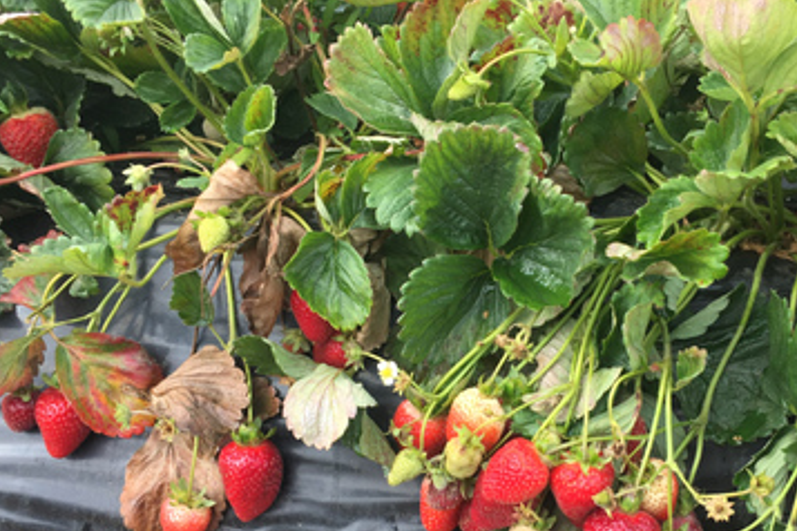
In the comparison between the dried brown leaf at x=269, y=273 and the spot at pixel x=726, y=34, the closer to the camera is the spot at pixel x=726, y=34.
As far as I can tell, the spot at pixel x=657, y=143 is 55.5 cm from the camera.
The spot at pixel x=97, y=380 lies at roughly 59.3 cm from the camera.
The spot at pixel x=97, y=380 and the dried brown leaf at x=269, y=273 sit about 12.4 cm from each other.
The spot at pixel x=657, y=143 lies at a distance from the spot at pixel x=778, y=273 of about 10.0 cm.
Along the camera's viewing axis, the spot at pixel x=778, y=273 is 57.2 cm out.
